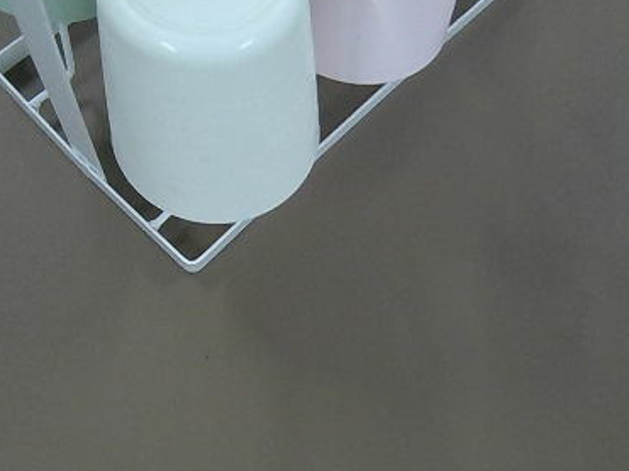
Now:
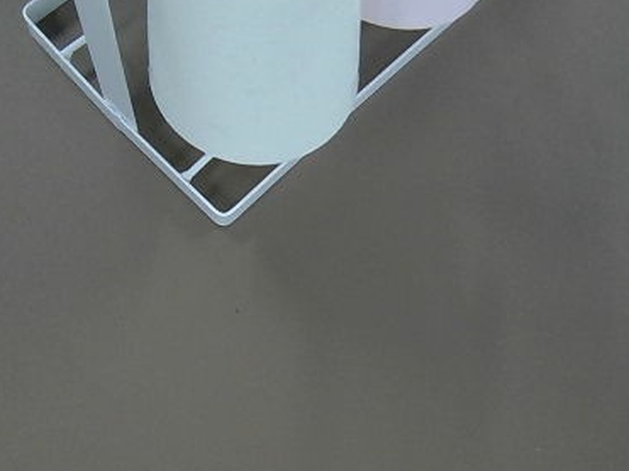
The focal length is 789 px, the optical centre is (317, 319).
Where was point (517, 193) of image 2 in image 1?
[487, 235]
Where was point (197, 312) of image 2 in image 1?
[167, 360]
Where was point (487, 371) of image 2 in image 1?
[457, 414]
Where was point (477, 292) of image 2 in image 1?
[447, 334]
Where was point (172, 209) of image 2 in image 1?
[141, 257]
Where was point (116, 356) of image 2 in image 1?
[85, 406]
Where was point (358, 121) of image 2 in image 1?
[327, 164]
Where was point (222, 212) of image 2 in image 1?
[191, 260]
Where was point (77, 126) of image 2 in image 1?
[46, 175]
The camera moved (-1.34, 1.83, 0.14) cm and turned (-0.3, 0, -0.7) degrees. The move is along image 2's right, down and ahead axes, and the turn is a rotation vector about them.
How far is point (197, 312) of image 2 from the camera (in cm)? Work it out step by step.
Same point in image 1: (167, 360)
Lens distortion: small
With the camera's turn undone = (167, 360) rotated by (0.3, 0, 0.7) degrees = (167, 354)
Shift in y = 354 - 312 = 42 px
Pixels from centre = 354 - 319 = 35 px
Depth = (focal length * move down - pixels from centre * move ahead) / shift = (789 * 1.83 - 35 * 0.14) / 42 = (1443.87 - 4.9) / 42 = 1438.97 / 42 = 34.3 cm
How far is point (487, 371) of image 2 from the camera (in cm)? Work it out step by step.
Same point in image 1: (457, 414)
Lens distortion: small
With the camera's turn undone = (457, 414) rotated by (0.3, 0, 0.7) degrees = (456, 412)
Shift in y = 412 - 371 = 41 px
Pixels from centre = 412 - 319 = 93 px
Depth = (focal length * move down - pixels from centre * move ahead) / shift = (789 * 1.83 - 93 * 0.14) / 41 = (1443.87 - 13.02) / 41 = 1430.85 / 41 = 34.9 cm
